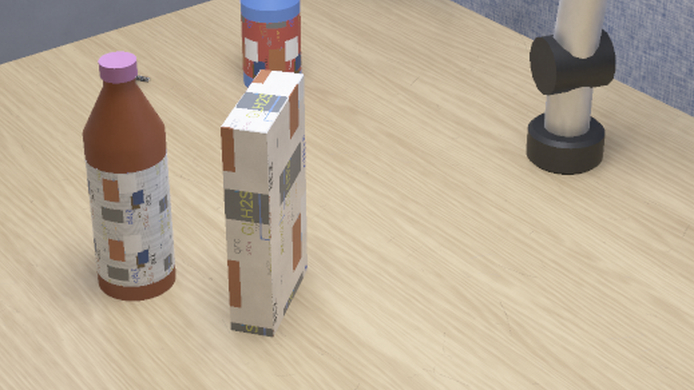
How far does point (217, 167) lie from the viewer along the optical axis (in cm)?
138.8

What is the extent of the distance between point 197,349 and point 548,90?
0.422m

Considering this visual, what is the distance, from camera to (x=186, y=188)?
1.354 metres

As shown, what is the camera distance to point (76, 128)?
1.454 m

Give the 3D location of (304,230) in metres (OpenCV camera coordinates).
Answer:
(-0.036, 0.030, 1.209)

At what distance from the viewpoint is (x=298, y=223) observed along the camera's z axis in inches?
46.79

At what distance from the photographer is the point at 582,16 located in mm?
1292

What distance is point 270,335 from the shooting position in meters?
1.158

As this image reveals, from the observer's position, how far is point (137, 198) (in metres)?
1.149

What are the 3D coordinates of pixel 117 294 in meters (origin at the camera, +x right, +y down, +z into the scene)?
(-0.193, 0.084, 1.199)

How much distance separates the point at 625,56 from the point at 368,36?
0.307 m

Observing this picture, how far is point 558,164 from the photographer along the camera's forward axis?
1368mm

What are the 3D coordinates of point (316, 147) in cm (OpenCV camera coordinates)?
(-3.0, -4.7, 142.1)

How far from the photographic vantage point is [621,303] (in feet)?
3.937
